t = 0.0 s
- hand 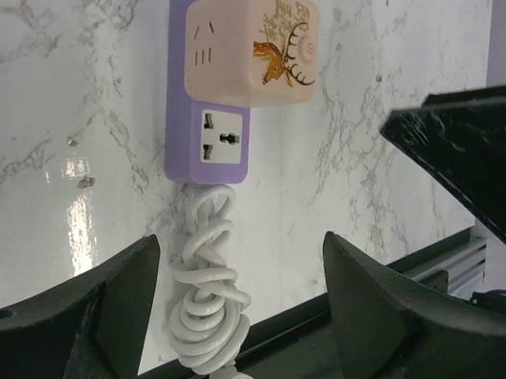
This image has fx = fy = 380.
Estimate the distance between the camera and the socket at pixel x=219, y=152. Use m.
0.249 m
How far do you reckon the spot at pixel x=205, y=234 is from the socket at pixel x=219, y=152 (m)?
0.055 m
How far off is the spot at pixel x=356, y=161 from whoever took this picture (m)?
0.415 m
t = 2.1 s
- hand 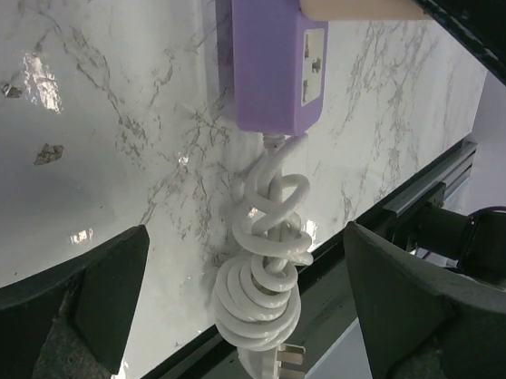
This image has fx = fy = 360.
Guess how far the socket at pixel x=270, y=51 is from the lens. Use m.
0.150 m
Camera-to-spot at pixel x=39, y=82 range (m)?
0.121 m
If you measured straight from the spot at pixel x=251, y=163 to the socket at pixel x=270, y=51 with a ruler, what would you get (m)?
0.079 m
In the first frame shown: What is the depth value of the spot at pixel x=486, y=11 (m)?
0.628 m
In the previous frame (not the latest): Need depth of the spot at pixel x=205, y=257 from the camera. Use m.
0.249 m
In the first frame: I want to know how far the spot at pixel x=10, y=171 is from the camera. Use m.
0.196 m
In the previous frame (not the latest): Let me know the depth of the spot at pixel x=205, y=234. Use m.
0.248 m
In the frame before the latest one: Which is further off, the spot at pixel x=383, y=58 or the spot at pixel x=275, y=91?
The spot at pixel x=383, y=58
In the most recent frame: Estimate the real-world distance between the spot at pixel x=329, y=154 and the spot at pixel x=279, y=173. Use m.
0.102 m
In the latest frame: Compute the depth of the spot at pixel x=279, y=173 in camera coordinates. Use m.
0.194 m
